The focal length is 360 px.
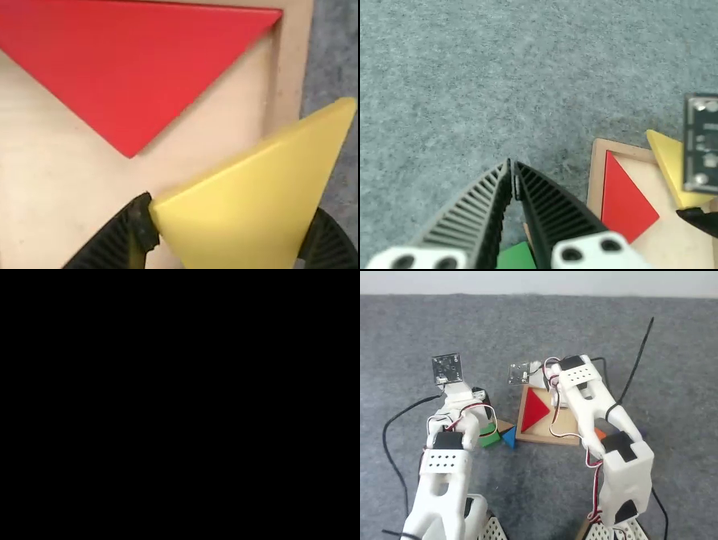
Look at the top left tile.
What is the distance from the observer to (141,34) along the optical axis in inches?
4.77

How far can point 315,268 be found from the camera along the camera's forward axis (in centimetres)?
9.0

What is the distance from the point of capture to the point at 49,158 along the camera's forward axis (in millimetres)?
136

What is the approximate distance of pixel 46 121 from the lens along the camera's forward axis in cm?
13.2

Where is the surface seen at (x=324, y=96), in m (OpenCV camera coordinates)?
(0.058, -0.015, 0.142)

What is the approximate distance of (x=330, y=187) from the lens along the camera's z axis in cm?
15.7

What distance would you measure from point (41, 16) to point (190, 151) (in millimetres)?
67

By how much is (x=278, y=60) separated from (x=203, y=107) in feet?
0.102

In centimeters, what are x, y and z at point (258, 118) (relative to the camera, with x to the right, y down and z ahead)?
(3.1, -0.6, 13.9)

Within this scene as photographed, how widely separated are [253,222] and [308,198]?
0.68 inches

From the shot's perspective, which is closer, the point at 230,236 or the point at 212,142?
the point at 230,236

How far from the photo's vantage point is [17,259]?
148 mm

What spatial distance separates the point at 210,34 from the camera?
4.81 inches

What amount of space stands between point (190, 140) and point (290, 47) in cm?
4.9

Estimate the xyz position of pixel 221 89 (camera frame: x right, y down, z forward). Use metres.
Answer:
(0.016, -0.016, 0.134)

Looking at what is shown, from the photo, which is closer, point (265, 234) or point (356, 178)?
point (265, 234)

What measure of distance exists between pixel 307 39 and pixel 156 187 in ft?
0.253

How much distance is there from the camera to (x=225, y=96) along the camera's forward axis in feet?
0.443

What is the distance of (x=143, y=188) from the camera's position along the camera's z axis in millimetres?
142

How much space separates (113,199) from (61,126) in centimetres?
3.4

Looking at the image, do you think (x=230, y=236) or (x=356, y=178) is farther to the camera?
(x=356, y=178)
